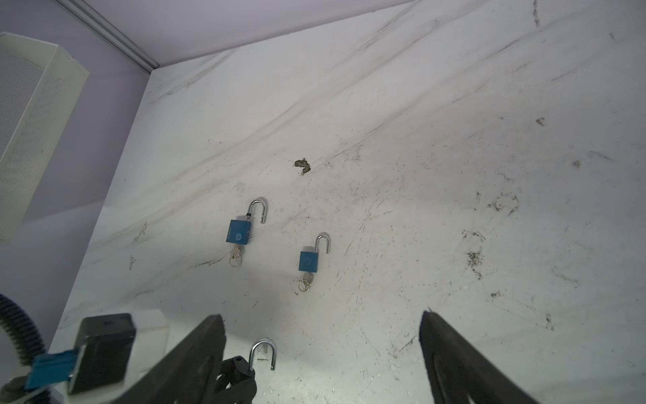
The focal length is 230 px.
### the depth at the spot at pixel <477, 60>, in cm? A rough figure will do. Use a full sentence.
The estimated depth of the spot at pixel <477, 60> from the camera is 31 cm.

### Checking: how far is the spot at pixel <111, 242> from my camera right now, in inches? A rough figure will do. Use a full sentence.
The camera is separated from the spot at pixel <111, 242> by 19 in.

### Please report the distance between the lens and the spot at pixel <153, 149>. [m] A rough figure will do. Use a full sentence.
Measured from the camera, the spot at pixel <153, 149> is 0.53 m away.

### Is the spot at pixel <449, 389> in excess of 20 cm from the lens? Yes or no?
No

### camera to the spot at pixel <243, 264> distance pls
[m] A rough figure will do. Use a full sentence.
Along the camera's viewing axis, the spot at pixel <243, 264> is 0.35 m out.

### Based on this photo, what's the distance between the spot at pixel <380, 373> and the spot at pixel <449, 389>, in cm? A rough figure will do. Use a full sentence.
Between the spot at pixel <380, 373> and the spot at pixel <449, 389>, the distance is 21 cm.

